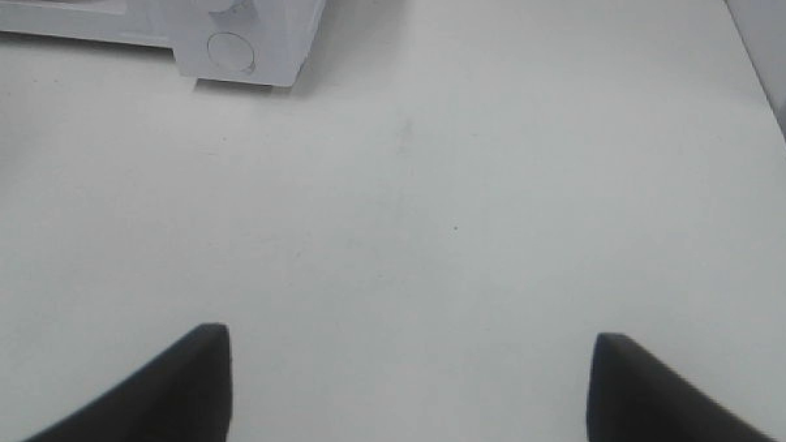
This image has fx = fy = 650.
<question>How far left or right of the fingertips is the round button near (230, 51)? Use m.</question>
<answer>For the round button near (230, 51): 0.132 m to the left.</answer>
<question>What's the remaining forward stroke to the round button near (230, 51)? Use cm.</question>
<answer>Still 39.7 cm.</answer>
